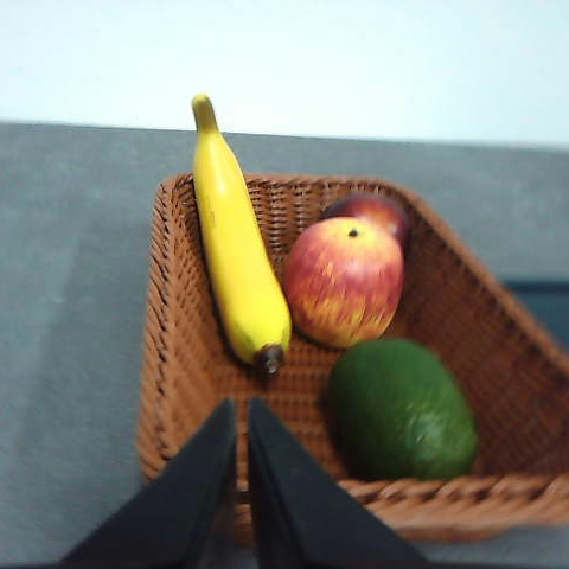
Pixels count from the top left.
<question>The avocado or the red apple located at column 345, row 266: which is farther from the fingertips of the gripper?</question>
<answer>red apple</answer>
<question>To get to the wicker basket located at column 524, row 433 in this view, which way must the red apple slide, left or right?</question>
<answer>right</answer>
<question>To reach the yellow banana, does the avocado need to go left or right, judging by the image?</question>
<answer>left</answer>
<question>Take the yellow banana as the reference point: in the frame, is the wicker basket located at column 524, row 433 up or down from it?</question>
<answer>down</answer>
